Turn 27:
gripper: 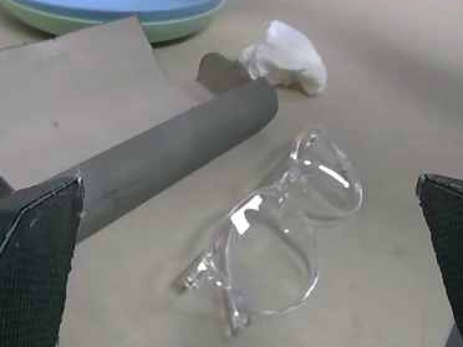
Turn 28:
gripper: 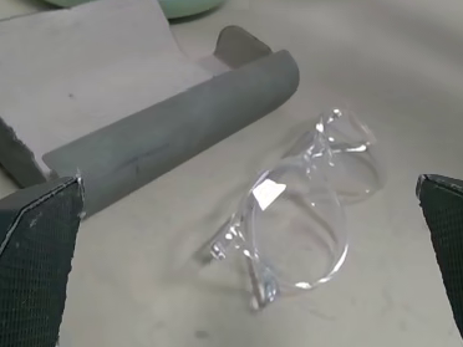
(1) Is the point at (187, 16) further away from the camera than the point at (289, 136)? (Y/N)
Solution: Y
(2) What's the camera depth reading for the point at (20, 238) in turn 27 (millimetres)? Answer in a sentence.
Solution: Along the camera's viewing axis, the point at (20, 238) in turn 27 is 70 mm out.
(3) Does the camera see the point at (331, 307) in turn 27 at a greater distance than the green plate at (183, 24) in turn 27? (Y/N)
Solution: N
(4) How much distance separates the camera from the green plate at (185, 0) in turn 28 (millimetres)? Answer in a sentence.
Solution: The picture puts the green plate at (185, 0) in turn 28 at a depth of 306 mm.
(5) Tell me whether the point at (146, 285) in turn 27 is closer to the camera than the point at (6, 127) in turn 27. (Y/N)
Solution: Y
